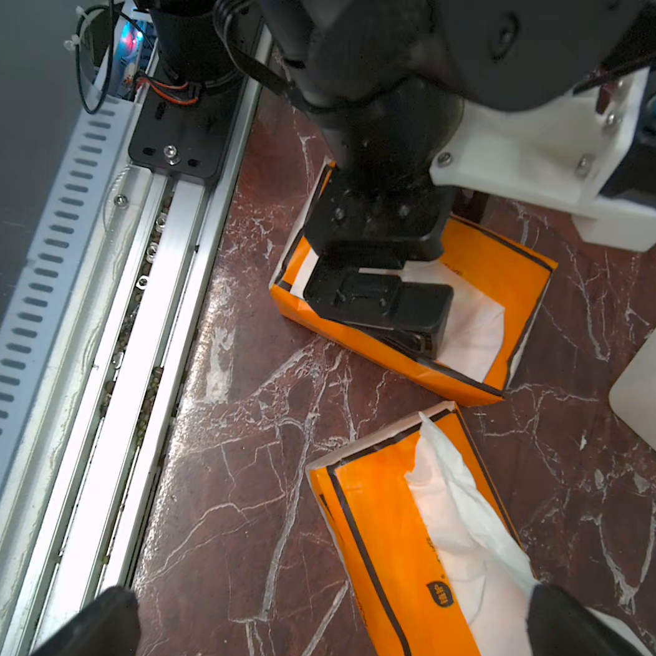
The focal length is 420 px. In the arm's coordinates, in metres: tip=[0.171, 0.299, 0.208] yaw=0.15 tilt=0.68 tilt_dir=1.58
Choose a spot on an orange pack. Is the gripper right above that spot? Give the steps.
Orange pack: at (424, 643)
Where the gripper would land: (297, 509)
Error right in the picture ≈ 0.062 m
Error up in the picture ≈ -0.052 m
Picture right, in the arm's axes = (cos(yaw), sin(yaw)) = (cos(0.15), sin(0.15)) = (0.989, 0.149)
Picture up, in the arm's axes = (-sin(yaw), cos(yaw)) = (-0.149, 0.989)
Move = error right · picture right + error up · picture up = 0.062 · (0.989, 0.149) + (-0.052) · (-0.149, 0.989) = (0.069, -0.042) m
Goal = tip + move = (0.171, 0.299) + (0.069, -0.042) = (0.240, 0.257) m
Distance to move = √(0.069² + (-0.042)²) = 0.081 m
Lined up (within 0.02 m)? 0.081 ≥ 0.02, so no
